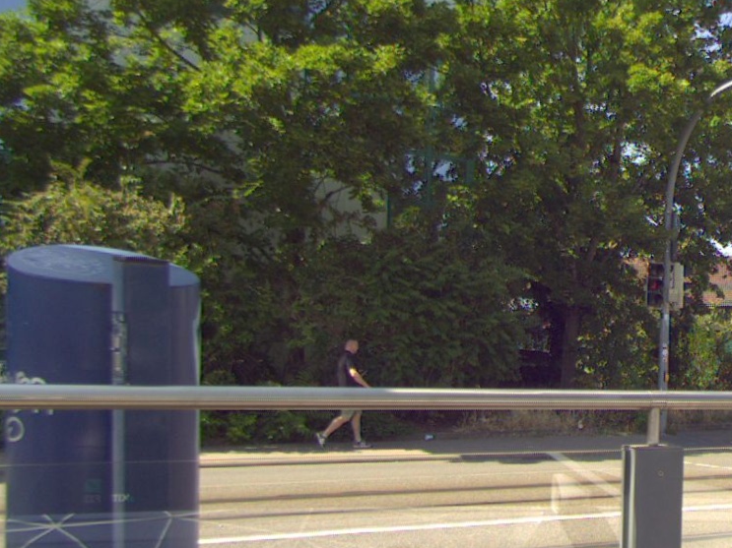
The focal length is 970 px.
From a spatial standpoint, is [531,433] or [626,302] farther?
[626,302]

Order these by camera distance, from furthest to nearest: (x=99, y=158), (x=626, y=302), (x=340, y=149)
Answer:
1. (x=626, y=302)
2. (x=99, y=158)
3. (x=340, y=149)

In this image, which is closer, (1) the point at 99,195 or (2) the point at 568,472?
(2) the point at 568,472

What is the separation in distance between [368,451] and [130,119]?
243 inches

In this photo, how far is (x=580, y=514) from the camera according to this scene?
7.22 metres

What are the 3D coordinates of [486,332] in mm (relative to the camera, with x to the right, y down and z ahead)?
(2110, 975, 17227)

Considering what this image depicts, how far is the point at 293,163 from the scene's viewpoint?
15.3 m

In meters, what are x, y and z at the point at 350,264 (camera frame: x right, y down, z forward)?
(-0.20, -0.14, 16.79)

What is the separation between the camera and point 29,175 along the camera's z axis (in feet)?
55.6

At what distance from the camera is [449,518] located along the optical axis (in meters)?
7.13

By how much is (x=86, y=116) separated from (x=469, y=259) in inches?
282

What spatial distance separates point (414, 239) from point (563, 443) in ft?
13.8

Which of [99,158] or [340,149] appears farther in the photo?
[99,158]

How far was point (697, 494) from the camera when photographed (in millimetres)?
8064

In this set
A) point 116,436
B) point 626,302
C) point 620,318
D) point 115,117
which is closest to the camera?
point 116,436

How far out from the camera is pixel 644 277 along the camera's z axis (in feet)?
58.5

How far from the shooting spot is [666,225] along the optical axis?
1763cm

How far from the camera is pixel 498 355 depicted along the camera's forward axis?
17.6 meters

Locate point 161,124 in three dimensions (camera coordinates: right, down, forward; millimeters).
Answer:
(-3035, -2194, 16691)

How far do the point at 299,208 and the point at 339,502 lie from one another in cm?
858

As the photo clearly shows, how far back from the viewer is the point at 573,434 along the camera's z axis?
1626 cm

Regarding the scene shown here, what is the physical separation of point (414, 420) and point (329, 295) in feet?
8.46

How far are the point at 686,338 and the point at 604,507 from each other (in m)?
16.4
